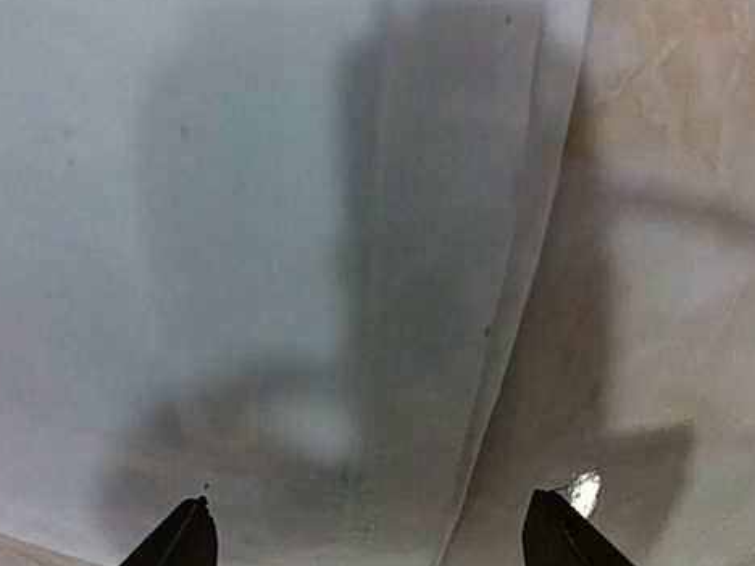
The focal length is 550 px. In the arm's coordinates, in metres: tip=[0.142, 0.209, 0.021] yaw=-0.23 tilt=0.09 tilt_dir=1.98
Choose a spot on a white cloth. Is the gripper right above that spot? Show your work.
White cloth: at (197, 170)
Spot straight below the gripper: (373, 479)
Gap right in the image ≈ -0.026 m
Gap up in the image ≈ 0.064 m
Image right, in the arm's axes = (cos(yaw), sin(yaw)) = (cos(-0.23), sin(-0.23)) = (0.974, -0.228)
Image up, in the arm's axes = (-sin(yaw), cos(yaw)) = (0.228, 0.974)
Move = gap right × image right + gap up × image up = -0.026 × (0.974, -0.228) + 0.064 × (0.228, 0.974) = (-0.011, 0.068) m
Target = tip + move = (0.142, 0.209) + (-0.011, 0.068) = (0.131, 0.277) m
Length of the move = √((-0.011)² + 0.068²) = 0.069 m
Lined up (within 0.02 m)? 0.069 ≥ 0.02, so no
